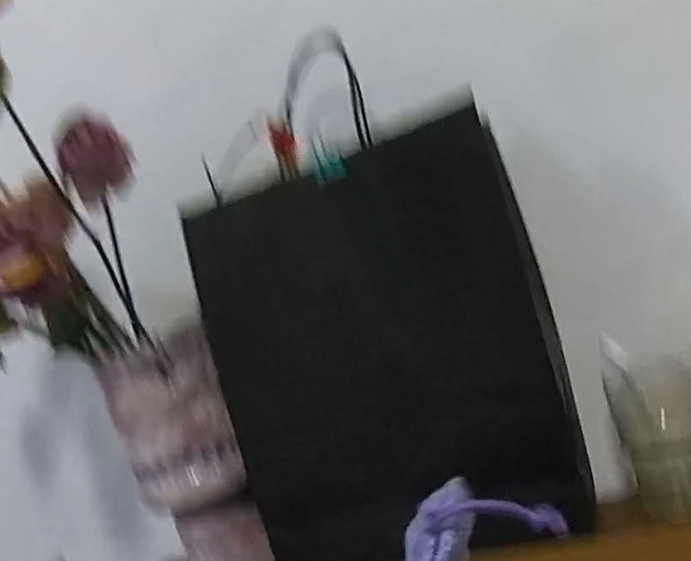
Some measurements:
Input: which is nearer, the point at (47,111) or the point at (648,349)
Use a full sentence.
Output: Weighing the point at (47,111) against the point at (648,349) for camera distance, the nearer is the point at (648,349).
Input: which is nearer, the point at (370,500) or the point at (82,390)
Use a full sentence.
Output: Weighing the point at (370,500) against the point at (82,390) for camera distance, the nearer is the point at (370,500).
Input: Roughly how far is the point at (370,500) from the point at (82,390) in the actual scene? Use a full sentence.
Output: The point at (82,390) lies at a distance from the point at (370,500) of about 44.4 centimeters.
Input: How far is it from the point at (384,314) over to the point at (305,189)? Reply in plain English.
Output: Straight-line distance, the point at (384,314) to the point at (305,189): 11.0 centimeters.
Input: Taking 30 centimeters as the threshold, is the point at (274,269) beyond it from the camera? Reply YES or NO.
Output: YES.
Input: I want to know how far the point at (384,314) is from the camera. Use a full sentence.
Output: The camera is separated from the point at (384,314) by 43.6 centimeters.
